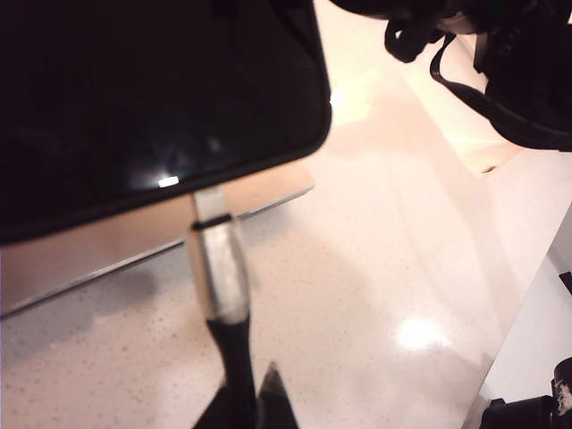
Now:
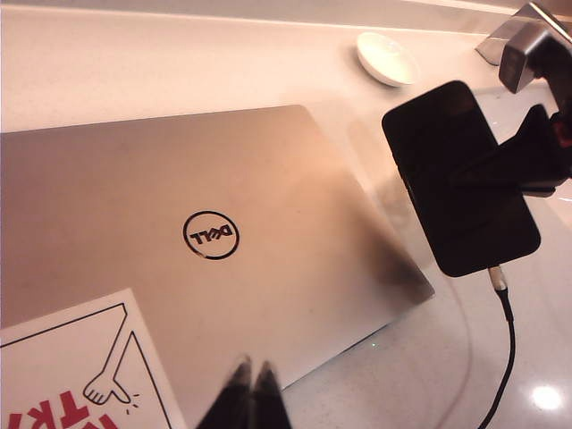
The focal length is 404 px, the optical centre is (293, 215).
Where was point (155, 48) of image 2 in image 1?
out of view
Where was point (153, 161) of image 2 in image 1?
out of view
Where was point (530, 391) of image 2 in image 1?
[411, 297]
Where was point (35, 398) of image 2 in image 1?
out of view
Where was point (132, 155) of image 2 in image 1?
out of view
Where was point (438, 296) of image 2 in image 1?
[320, 194]
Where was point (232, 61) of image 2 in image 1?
out of view
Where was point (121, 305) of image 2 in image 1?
out of view
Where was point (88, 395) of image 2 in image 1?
out of view
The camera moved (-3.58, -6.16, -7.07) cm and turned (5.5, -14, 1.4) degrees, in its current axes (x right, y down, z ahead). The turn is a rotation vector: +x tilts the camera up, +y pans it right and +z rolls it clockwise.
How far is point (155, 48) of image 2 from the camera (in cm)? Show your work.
Match in image 1: out of view, so can't triangulate
Estimated depth ≈ 40.5 cm
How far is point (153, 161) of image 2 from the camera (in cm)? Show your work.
Match in image 1: out of view, so can't triangulate
Estimated depth ≈ 30.3 cm
